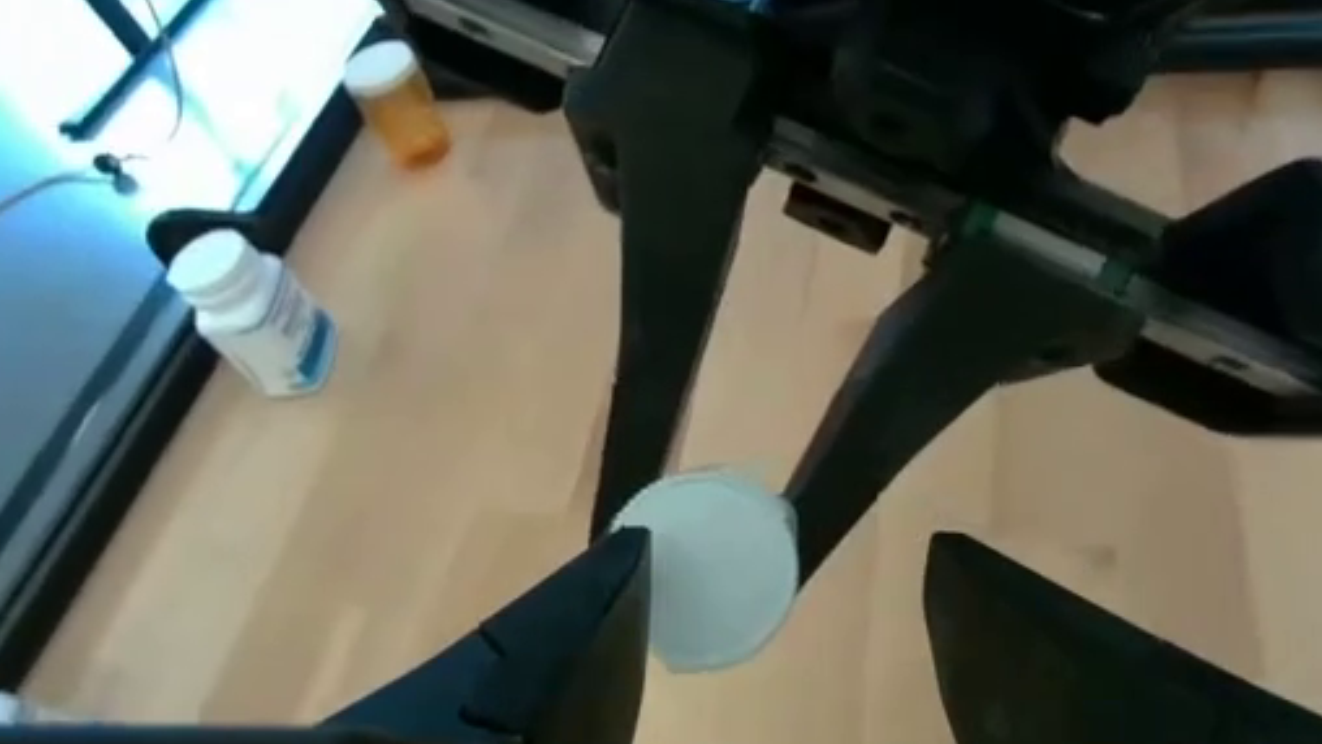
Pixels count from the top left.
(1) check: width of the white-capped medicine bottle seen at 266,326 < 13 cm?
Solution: Yes
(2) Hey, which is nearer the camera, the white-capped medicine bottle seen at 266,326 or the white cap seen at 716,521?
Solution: The white cap
